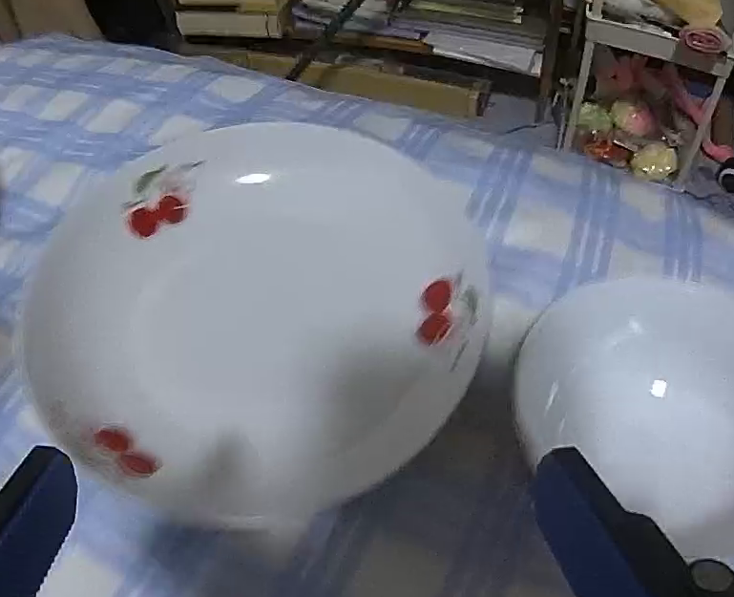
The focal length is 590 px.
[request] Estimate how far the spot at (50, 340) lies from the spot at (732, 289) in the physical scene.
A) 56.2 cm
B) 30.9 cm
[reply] B
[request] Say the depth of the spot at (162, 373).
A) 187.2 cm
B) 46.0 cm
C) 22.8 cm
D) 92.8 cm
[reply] C
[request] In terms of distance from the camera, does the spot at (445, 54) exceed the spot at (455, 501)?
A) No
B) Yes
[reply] B
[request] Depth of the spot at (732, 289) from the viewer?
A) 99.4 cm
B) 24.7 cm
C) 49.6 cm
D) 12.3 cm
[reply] B
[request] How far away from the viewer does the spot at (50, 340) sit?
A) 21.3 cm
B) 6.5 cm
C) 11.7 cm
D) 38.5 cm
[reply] A
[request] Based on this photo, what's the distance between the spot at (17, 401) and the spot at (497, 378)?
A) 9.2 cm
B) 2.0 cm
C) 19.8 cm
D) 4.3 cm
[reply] C
